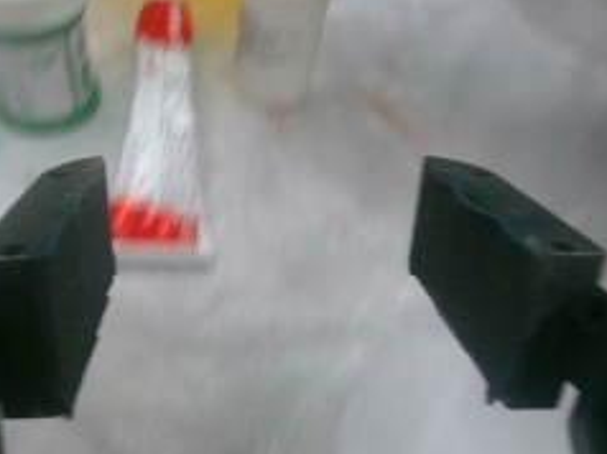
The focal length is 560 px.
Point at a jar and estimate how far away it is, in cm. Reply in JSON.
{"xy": [29, 36], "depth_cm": 16.8}
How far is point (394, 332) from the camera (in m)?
0.16
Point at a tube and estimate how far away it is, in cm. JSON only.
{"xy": [159, 131], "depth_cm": 18.9}
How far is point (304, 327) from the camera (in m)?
0.16
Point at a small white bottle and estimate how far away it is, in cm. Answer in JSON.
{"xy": [281, 11], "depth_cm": 18.5}
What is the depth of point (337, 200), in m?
0.19
